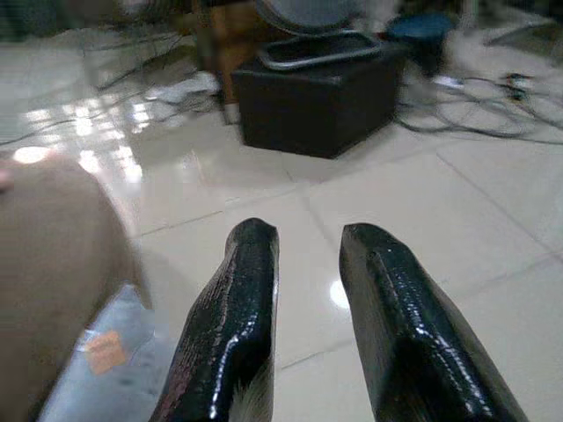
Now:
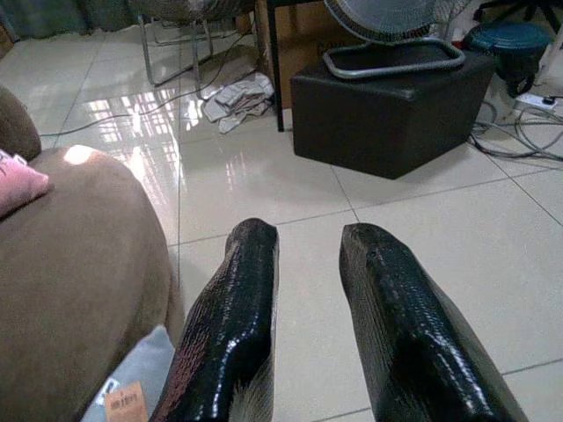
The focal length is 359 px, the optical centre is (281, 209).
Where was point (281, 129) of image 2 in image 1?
[228, 123]
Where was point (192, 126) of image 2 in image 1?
[140, 127]
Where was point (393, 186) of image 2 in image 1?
[333, 165]
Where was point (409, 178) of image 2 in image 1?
[346, 156]
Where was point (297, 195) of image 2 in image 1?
[248, 181]
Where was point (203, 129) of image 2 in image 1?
[152, 129]
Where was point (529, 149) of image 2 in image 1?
[445, 124]
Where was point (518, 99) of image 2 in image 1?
[434, 81]
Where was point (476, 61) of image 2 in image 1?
[392, 49]
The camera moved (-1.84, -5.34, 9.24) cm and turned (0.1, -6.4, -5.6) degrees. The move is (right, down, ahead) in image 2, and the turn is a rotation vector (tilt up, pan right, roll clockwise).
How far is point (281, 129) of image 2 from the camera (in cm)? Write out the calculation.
In image 1: (228, 123)
Lens distortion: small
Without the rotation = (228, 123) rotated by (-0.1, 6.4, 5.6) degrees = (277, 122)
Disparity in y = 122 − 129 = -7 px, too small to triangulate
Depth ≈ 135.5 cm
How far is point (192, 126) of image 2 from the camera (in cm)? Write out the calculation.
In image 1: (140, 127)
Lens distortion: small
Without the rotation = (140, 127) rotated by (-0.1, 6.4, 5.6) degrees = (193, 120)
Disparity in y = 120 − 126 = -6 px, too small to triangulate
Depth ≈ 142.3 cm
